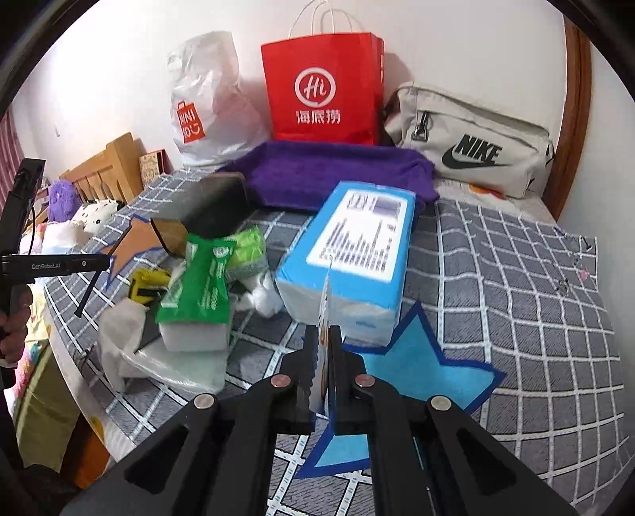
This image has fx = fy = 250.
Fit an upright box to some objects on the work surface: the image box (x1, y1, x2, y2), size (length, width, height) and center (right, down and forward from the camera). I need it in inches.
- clear plastic bag: [121, 338, 229, 394]; [3.5, 1.3, 1.5]; [-4.4, 3.4, 6.1] in
- blue tissue pack: [276, 181, 415, 346]; [5.9, 3.5, 2.3]; [1.4, -0.2, 8.8] in

